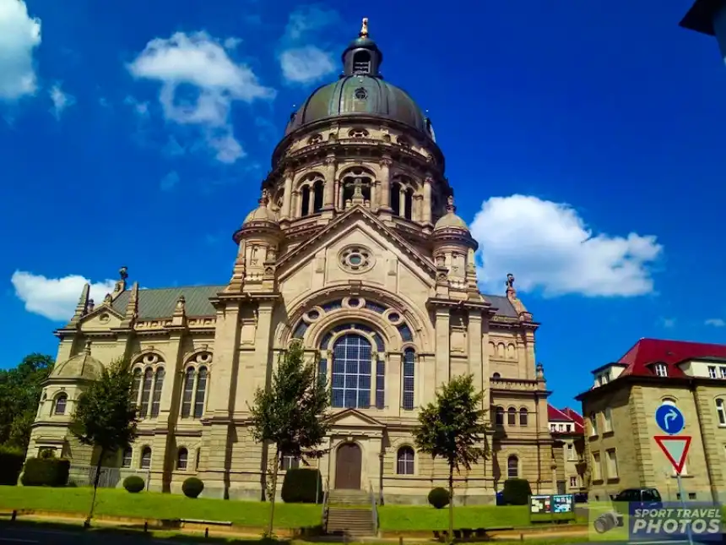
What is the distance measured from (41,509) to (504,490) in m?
27.7

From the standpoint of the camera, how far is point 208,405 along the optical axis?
41406 millimetres

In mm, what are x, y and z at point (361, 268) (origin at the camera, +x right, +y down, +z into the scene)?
(-90, -301, 43781)

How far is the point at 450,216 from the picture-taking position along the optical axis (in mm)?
52312

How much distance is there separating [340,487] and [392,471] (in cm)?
345

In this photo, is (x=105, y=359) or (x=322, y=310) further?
(x=105, y=359)

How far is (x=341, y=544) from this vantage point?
2328cm

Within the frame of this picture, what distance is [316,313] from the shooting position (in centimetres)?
4284

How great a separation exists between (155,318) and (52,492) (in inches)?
860

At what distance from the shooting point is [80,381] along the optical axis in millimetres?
49312

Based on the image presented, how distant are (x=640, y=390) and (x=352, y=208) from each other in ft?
78.3

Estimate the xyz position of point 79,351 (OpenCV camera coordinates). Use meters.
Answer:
(-25.28, 7.08, 54.84)

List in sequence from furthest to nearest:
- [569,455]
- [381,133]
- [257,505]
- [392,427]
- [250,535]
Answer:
1. [569,455]
2. [381,133]
3. [392,427]
4. [257,505]
5. [250,535]

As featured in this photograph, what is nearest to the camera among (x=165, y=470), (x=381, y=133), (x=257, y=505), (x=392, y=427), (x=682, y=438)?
(x=682, y=438)

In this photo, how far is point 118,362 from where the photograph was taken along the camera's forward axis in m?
33.2

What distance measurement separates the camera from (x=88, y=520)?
2561cm

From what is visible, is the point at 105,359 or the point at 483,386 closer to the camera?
the point at 483,386

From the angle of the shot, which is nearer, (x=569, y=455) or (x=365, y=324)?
(x=365, y=324)

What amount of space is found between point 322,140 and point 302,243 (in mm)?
19891

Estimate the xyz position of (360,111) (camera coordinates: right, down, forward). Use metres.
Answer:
(-0.21, -16.21, 62.09)

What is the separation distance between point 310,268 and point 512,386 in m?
19.2

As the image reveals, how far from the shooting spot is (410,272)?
43594 mm

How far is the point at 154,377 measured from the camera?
52.3 meters
